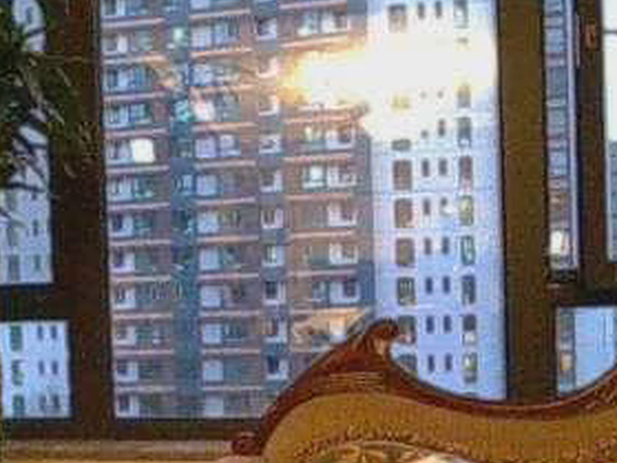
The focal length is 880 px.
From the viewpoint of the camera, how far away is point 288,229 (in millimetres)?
2390

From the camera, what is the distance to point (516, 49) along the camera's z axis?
2.35 m

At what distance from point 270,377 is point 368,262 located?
0.40 m

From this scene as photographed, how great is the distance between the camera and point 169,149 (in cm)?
243.4

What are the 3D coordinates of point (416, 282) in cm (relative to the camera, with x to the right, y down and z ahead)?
(28.0, 13.6, 234.6)

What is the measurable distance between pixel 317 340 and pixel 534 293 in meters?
0.57

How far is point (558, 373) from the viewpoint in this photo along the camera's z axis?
89.84 inches

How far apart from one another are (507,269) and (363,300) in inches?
14.71

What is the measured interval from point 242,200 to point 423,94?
1.810ft

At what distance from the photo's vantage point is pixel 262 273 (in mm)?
2388

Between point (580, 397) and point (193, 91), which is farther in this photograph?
point (193, 91)

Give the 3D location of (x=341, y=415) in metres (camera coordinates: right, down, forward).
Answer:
(0.062, 0.356, 1.690)

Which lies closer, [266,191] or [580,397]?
[580,397]

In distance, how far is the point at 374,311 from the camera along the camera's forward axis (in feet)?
7.65

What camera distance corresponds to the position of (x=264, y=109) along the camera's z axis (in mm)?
2418

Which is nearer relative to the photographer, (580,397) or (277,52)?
(580,397)

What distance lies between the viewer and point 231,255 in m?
2.40

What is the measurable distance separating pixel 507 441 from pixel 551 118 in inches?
39.37

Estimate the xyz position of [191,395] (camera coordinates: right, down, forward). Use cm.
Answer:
(-32.6, 45.2, 237.9)

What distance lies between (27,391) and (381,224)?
1.10m

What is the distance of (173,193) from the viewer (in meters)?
2.42
